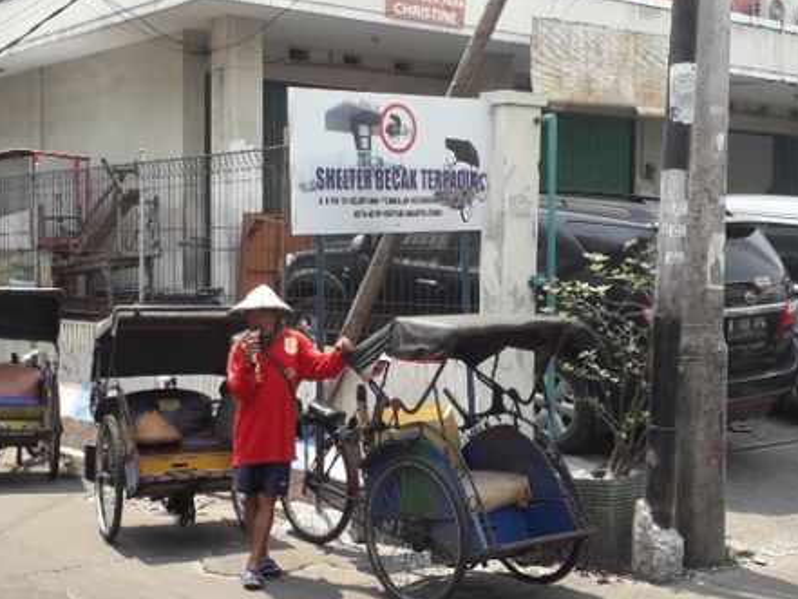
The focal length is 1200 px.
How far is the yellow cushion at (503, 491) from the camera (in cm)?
634.4
